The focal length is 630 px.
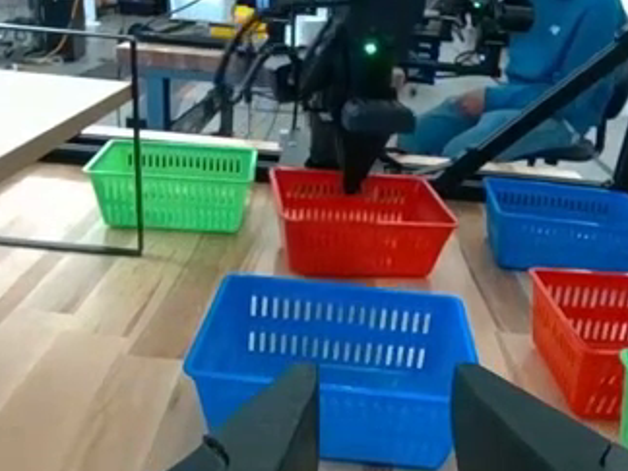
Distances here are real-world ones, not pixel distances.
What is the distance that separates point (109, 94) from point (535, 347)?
360mm

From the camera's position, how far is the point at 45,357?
1.341ft

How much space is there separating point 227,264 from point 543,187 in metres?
0.341

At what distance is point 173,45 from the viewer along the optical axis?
5.354 feet

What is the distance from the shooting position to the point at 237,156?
695 millimetres

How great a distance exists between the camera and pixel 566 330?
1.275ft

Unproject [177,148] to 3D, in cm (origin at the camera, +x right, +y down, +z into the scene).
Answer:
(-14.7, -9.3, 69.6)

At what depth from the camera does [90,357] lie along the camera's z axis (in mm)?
412

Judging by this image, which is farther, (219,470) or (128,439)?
(128,439)

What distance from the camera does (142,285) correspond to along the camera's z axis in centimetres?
50.9

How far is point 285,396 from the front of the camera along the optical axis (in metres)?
0.088

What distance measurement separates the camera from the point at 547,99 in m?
0.725

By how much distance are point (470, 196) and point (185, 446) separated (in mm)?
531

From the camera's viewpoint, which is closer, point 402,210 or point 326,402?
point 326,402

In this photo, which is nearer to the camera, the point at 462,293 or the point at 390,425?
the point at 390,425

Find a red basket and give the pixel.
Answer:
(365, 221)

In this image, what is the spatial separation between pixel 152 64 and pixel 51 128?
4.376ft

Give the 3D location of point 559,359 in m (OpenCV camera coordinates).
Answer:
(0.165, 0.083, 0.410)
